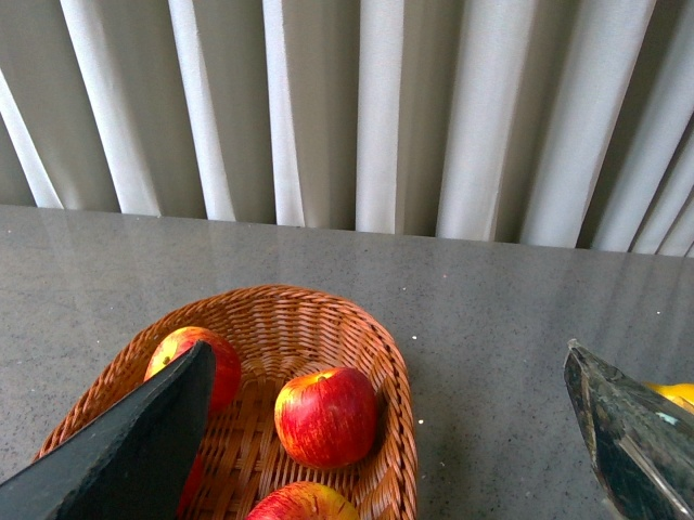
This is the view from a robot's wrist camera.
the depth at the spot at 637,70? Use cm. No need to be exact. 54
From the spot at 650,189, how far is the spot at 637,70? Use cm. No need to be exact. 16
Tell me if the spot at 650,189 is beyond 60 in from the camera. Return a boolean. false
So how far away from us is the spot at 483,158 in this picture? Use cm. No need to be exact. 60
